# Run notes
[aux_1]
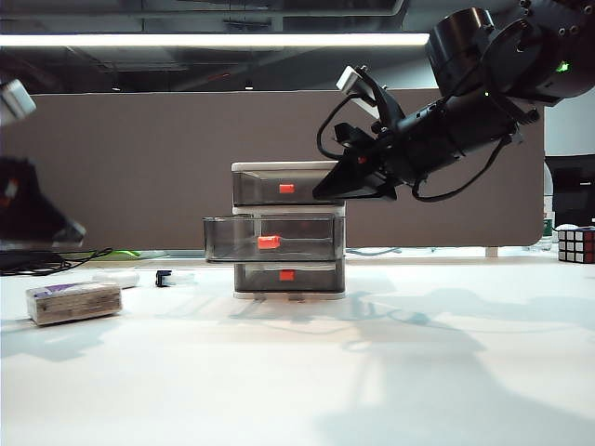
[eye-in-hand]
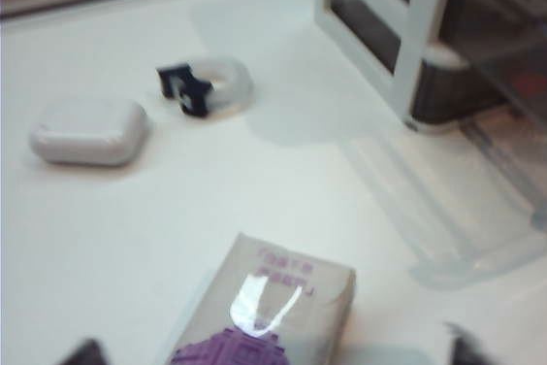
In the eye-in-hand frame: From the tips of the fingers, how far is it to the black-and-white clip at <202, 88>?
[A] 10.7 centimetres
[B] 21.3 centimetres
B
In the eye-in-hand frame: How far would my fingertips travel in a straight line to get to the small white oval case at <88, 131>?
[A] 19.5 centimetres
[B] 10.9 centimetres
A
